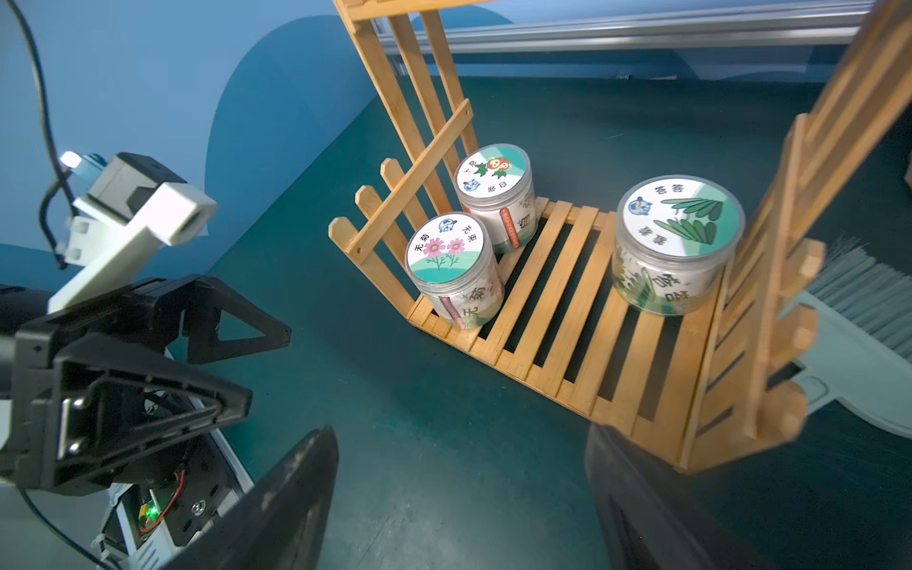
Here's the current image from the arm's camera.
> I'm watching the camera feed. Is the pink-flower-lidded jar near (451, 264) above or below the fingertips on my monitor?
above
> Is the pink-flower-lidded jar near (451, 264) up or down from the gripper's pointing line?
down
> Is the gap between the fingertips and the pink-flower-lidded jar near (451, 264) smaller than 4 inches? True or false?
false
